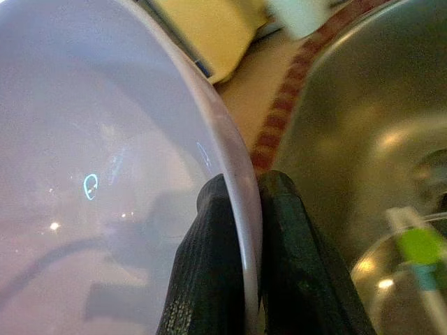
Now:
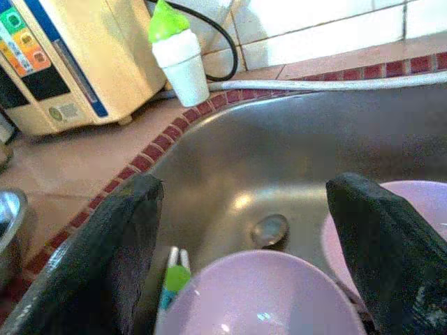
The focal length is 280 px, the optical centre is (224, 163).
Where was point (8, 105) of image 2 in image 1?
hidden
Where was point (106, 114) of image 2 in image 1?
[212, 73]
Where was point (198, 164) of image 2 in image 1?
[333, 106]
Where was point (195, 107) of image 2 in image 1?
[316, 34]
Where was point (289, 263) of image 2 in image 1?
out of view
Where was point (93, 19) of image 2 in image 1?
out of view
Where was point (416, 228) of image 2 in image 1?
on the gripper
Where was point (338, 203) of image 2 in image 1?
on the gripper
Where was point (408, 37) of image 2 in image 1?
out of view
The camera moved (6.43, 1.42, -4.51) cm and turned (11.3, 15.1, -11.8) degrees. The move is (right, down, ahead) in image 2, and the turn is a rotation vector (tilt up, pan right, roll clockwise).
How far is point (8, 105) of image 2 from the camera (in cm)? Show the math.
In image 1: hidden, so can't triangulate
Estimated depth ≈ 38.2 cm
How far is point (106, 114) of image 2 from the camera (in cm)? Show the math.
In image 1: (212, 73)
Lens distortion: small
With the camera's turn undone = (212, 73) rotated by (-11.3, -15.1, 11.8) degrees = (151, 121)
Disparity in x = 151 - 106 = 45 px
Pixels from centre = 151 - 224 = -73 px
Depth = (focal length * move right - pixels from centre * move ahead) / disparity = (280 * 6.43 - (-73) * (-4.51)) / 45 = (1800.4 - 329.23) / 45 = 1471.17 / 45 = 32.7 cm
